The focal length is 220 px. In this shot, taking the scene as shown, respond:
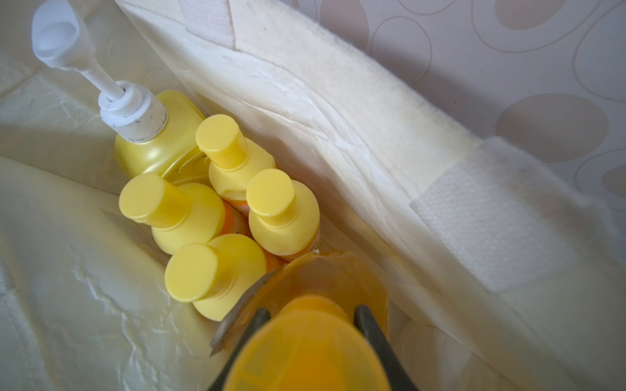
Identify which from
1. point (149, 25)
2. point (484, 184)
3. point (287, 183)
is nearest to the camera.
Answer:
point (484, 184)

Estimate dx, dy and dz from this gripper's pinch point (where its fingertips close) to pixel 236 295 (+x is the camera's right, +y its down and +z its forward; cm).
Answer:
(-4.7, 0.8, 4.0)

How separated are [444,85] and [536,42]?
0.107 m

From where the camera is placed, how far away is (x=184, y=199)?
0.474ft

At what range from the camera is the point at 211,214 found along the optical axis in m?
0.162

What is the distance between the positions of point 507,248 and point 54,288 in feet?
0.680

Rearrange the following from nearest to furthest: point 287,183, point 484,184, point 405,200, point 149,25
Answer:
1. point 484,184
2. point 405,200
3. point 287,183
4. point 149,25

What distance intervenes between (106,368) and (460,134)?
0.186 meters

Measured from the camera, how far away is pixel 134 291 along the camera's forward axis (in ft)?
0.443

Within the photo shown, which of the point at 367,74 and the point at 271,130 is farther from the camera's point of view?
the point at 271,130

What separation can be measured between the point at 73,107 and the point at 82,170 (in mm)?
56

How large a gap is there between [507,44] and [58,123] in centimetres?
43.9

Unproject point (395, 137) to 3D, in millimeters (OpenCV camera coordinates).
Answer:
(33, -21, 86)

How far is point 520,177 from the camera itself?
6.3 cm

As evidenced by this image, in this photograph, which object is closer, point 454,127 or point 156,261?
point 454,127

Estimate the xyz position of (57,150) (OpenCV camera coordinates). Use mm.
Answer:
(-195, -31, 167)

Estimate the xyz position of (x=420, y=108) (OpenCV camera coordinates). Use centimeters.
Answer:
(3.8, -2.8, 7.7)

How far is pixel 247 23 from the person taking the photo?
0.110m

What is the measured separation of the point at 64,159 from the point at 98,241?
0.289 feet

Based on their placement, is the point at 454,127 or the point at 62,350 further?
the point at 62,350

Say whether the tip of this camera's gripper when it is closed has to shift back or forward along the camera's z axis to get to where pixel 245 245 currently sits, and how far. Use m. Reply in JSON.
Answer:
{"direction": "forward", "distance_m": 0.056}

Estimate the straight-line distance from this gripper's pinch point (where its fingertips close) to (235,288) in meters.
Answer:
0.061

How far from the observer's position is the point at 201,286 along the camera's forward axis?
110 millimetres

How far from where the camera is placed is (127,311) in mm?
127

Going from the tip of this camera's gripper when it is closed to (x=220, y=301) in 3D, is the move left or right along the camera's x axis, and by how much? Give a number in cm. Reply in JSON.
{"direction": "left", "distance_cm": 5.6}

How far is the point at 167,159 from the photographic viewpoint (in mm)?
166

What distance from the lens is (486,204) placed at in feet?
0.230
